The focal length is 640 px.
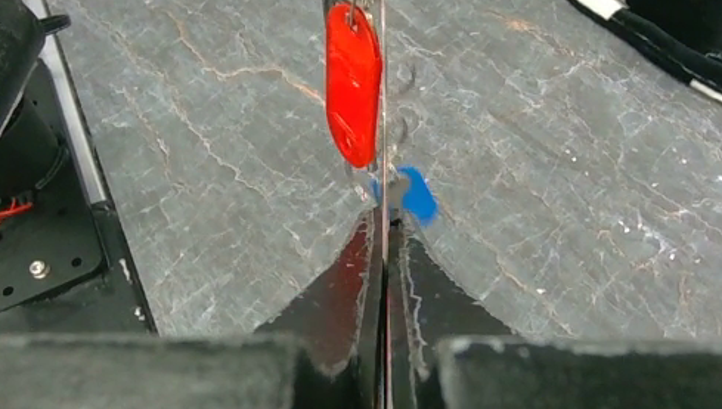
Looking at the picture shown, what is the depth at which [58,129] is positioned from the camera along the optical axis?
44.8 centimetres

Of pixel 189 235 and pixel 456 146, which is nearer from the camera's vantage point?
pixel 189 235

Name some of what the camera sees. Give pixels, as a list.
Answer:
- blue key [414, 195]
- keyring [355, 87]

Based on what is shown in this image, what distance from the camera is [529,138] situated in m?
0.444

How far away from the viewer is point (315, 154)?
0.444 m

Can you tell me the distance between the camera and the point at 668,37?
1.536 feet

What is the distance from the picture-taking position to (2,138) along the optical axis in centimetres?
37.5

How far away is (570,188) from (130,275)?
0.943 feet

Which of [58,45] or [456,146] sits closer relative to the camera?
[456,146]

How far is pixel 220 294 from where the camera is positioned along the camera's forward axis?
0.394 meters

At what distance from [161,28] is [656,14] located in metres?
0.390

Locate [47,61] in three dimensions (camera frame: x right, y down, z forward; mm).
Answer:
(-240, -111, 494)

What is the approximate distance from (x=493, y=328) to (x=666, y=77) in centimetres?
45.7

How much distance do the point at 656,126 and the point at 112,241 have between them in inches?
14.93

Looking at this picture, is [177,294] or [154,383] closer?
[154,383]

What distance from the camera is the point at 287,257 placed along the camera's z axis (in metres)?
0.405

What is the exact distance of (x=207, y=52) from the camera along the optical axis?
0.496 metres

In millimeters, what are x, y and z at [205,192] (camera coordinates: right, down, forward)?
(-102, -9, 431)
